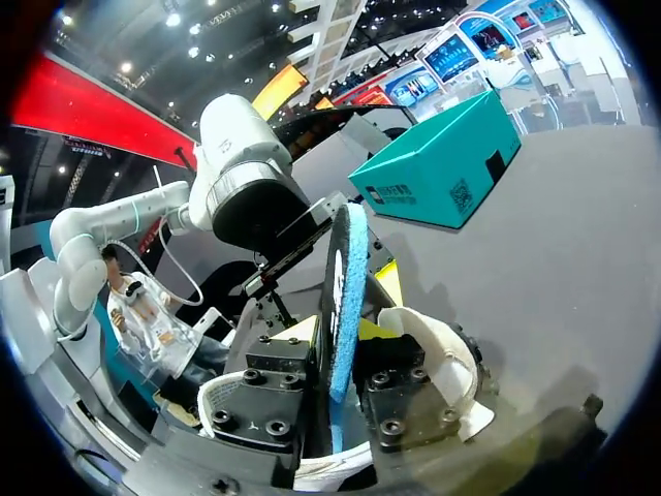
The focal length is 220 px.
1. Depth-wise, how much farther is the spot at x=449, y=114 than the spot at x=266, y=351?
That's about 37.0 cm.
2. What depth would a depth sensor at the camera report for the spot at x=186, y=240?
Estimated at 225.3 cm.
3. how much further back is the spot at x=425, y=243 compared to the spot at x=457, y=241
Around 5.9 cm, I think.
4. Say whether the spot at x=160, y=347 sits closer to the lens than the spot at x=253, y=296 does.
No
